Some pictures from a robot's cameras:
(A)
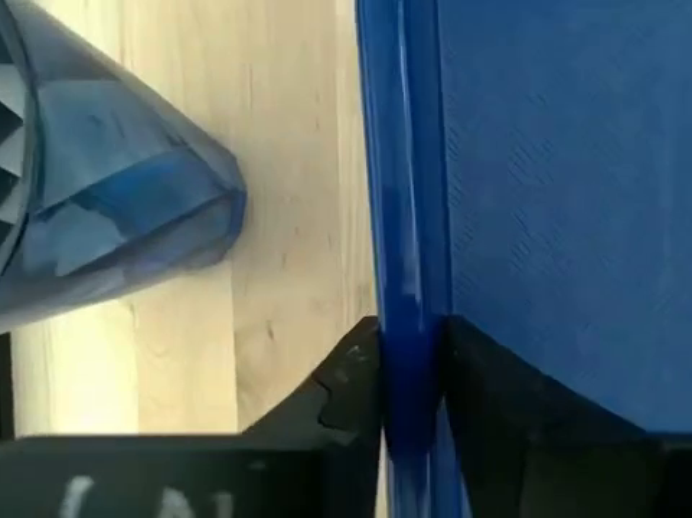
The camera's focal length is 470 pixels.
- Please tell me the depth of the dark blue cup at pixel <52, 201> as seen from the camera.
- It's 8.8cm away.
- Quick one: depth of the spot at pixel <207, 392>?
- The camera is 20.1cm from the spot at pixel <207, 392>.
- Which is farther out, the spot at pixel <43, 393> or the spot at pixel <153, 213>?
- The spot at pixel <43, 393> is farther.
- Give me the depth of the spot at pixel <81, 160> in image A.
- It's roughly 9.5cm from the lens.
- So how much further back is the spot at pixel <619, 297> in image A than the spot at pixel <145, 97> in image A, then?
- The spot at pixel <619, 297> in image A is farther by 2.6cm.
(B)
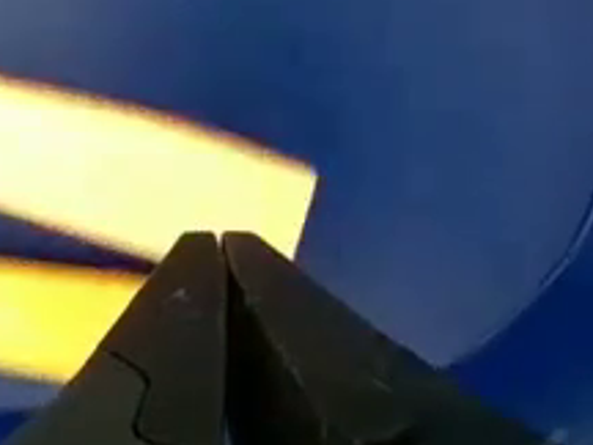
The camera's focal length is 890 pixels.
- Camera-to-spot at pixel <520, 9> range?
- The camera is 14.2cm from the spot at pixel <520, 9>.
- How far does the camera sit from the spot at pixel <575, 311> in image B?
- The depth is 14.8cm.
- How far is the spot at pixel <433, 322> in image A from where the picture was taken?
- I'd estimate 9.6cm.
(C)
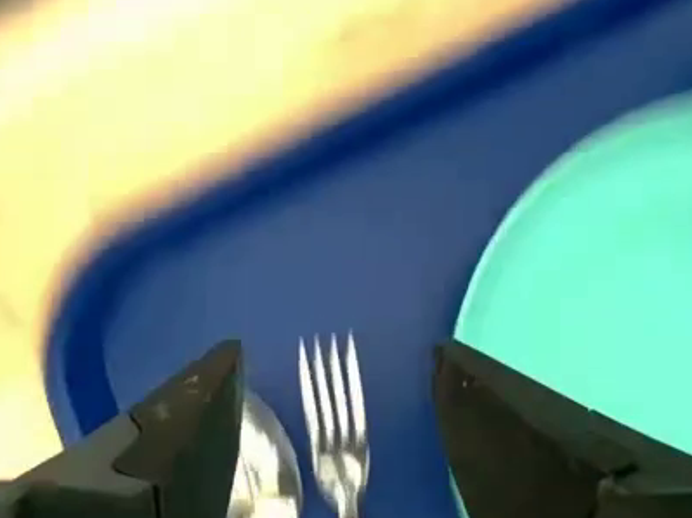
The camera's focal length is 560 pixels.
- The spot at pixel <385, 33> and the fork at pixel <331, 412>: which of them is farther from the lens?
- The spot at pixel <385, 33>, by depth.
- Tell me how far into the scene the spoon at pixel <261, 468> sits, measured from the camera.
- Roughly 22.7cm.
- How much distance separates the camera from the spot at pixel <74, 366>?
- The spot at pixel <74, 366> sits about 23.7cm away.
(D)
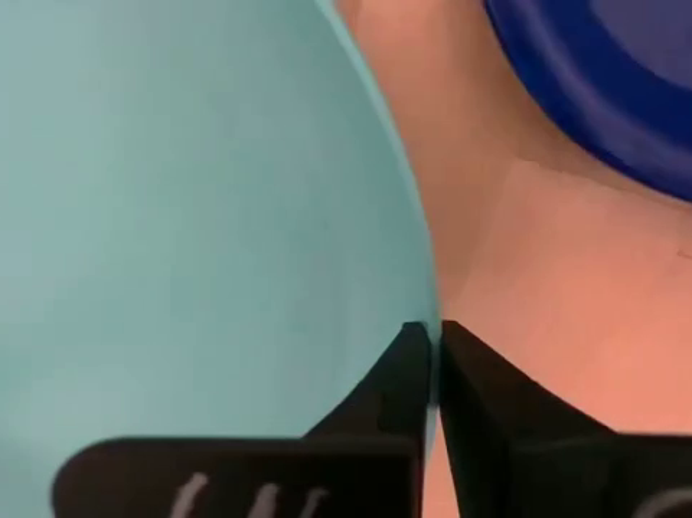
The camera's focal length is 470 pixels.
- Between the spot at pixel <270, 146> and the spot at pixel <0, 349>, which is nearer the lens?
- It's the spot at pixel <270, 146>.
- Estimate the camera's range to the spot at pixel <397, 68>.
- The camera is 11.7cm from the spot at pixel <397, 68>.
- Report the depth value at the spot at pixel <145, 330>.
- Roughly 16.9cm from the viewpoint.
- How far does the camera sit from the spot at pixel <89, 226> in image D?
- Close to 16.2cm.
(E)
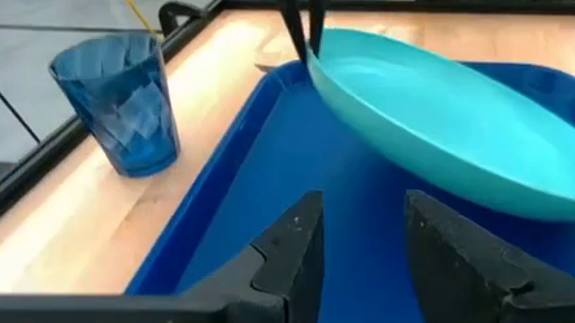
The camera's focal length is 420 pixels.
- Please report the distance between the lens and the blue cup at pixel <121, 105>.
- I'd say 36.1cm.
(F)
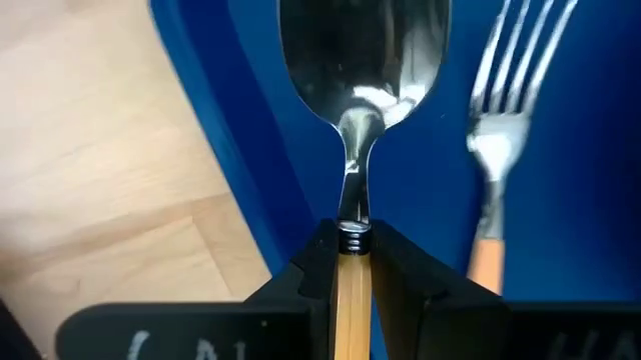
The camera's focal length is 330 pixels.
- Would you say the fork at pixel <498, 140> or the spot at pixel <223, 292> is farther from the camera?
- The spot at pixel <223, 292> is deeper.
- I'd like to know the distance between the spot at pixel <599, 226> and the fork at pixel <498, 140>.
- About 6.1cm, straight-line.
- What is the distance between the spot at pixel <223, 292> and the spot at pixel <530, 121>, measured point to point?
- 16.1cm or so.
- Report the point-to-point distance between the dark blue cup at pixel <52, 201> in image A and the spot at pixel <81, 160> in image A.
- roughly 1.2cm
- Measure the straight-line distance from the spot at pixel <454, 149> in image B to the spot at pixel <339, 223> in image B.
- The distance is about 2.2cm.
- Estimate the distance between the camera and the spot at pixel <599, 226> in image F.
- About 14.0cm from the camera.
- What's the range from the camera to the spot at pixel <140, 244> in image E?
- It's 34.9cm away.
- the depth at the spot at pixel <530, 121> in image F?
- The camera is 13.2cm from the spot at pixel <530, 121> in image F.
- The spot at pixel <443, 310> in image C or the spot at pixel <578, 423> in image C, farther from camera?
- The spot at pixel <443, 310> in image C, I'd say.
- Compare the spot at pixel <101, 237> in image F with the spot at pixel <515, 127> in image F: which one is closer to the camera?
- The spot at pixel <515, 127> in image F, I think.
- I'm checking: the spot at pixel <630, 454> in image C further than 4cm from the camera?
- yep
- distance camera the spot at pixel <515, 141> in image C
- Maybe 27.2cm.
